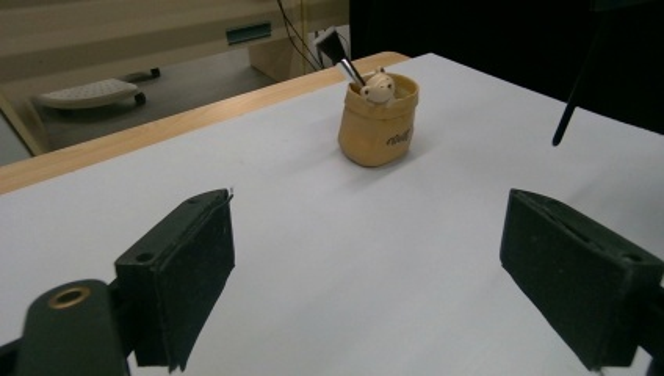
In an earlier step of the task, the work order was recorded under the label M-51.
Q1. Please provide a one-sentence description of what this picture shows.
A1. The picture shows a white tabletop with a wooden edge, on which stands a tan, bag-like container holding a few items, viewed between the two dark jaws of a gripper.

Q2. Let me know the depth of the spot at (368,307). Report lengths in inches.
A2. about 9.8 in

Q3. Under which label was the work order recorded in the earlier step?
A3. The work order was recorded under the label M-51.

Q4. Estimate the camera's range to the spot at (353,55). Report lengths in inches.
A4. about 62.2 in

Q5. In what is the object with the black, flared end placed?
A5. In the tan, bag-like container.

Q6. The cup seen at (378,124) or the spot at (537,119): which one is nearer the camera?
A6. the cup seen at (378,124)

